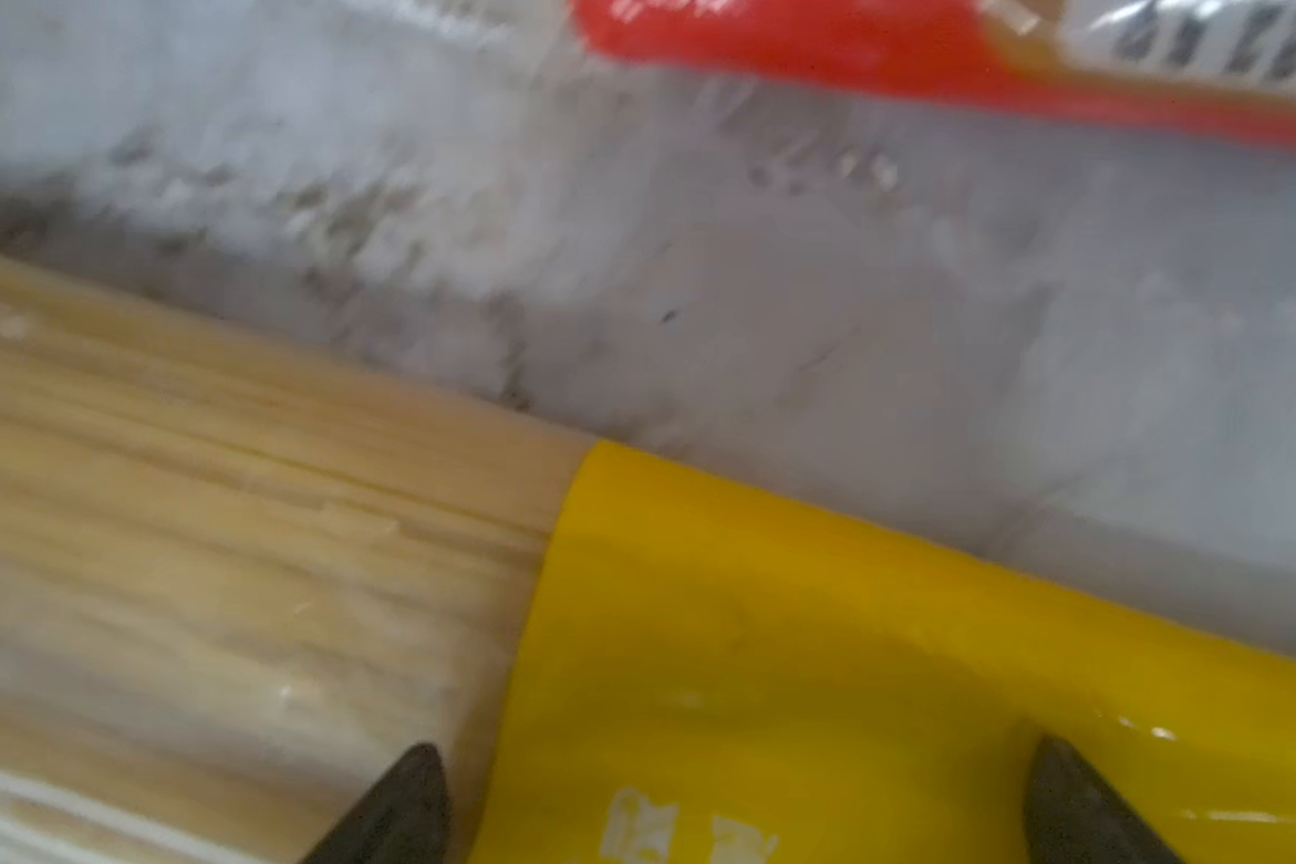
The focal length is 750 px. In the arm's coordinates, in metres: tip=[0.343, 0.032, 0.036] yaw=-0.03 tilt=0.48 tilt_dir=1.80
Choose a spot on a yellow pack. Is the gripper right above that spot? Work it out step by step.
Yellow pack: at (788, 688)
Spot straight below the gripper: (728, 783)
Offset right in the picture ~ 0.009 m
Offset up in the picture ~ 0.013 m
Picture right, in the arm's axes = (cos(yaw), sin(yaw)) = (cos(-0.03), sin(-0.03)) = (1.000, -0.030)
Picture up, in the arm's axes = (-sin(yaw), cos(yaw)) = (0.030, 1.000)
Move = offset right * picture right + offset up * picture up = 0.009 * (1.000, -0.030) + 0.013 * (0.030, 1.000) = (0.009, 0.013) m
Target = tip + move = (0.343, 0.032) + (0.009, 0.013) = (0.352, 0.045) m
Length of the move = sqrt(0.009**2 + 0.013**2) = 0.016 m
Lined up (within 0.02 m)? 0.016 < 0.02, so yes
